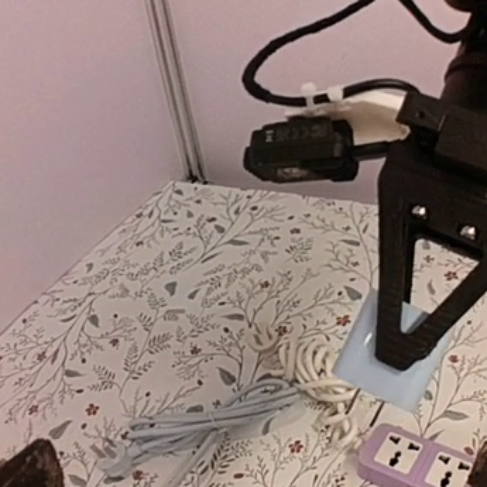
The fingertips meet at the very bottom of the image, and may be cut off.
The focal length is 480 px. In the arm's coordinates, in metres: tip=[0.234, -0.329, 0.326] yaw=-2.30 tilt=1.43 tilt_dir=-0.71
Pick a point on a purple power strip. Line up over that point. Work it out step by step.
Purple power strip: pixel (403, 462)
Going straight down, the gripper lands: below the image
Offset right in the image ≈ 0.084 m
Offset up in the image ≈ 0.153 m
Image right, in the arm's axes = (cos(yaw), sin(yaw)) = (cos(-2.30), sin(-2.30)) = (-0.666, -0.746)
Image up, in the arm's axes = (-sin(yaw), cos(yaw)) = (0.746, -0.666)
Move = offset right × image right + offset up × image up = 0.084 × (-0.666, -0.746) + 0.153 × (0.746, -0.666) = (0.058, -0.165) m
Target = tip + move = (0.234, -0.329) + (0.058, -0.165) = (0.292, -0.494) m
Length of the move = √(0.058² + (-0.165)²) = 0.175 m
Lined up before moving (within 0.02 m)? 0.175 ≥ 0.02, so no
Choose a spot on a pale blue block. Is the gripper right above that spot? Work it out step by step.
Pale blue block: pixel (397, 387)
Going straight down, the gripper lands: below the image
Offset right in the image ≈ 0.047 m
Offset up in the image ≈ 0.072 m
Image right, in the arm's axes = (cos(yaw), sin(yaw)) = (cos(-2.30), sin(-2.30)) = (-0.666, -0.746)
Image up, in the arm's axes = (-sin(yaw), cos(yaw)) = (0.746, -0.666)
Move = offset right × image right + offset up × image up = 0.047 × (-0.666, -0.746) + 0.072 × (0.746, -0.666) = (0.022, -0.083) m
Target = tip + move = (0.234, -0.329) + (0.022, -0.083) = (0.256, -0.412) m
Length of the move = √(0.022² + (-0.083)²) = 0.086 m
Lined up (within 0.02 m)? 0.086 ≥ 0.02, so no
